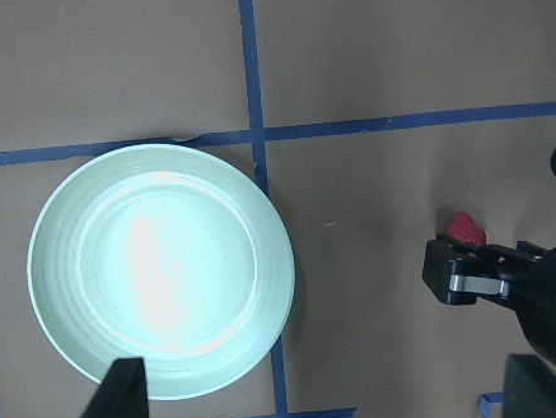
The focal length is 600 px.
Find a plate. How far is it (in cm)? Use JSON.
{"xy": [162, 258], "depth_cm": 46.1}
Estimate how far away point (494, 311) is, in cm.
48.7
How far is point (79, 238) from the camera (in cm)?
45.1
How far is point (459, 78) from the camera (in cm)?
44.4
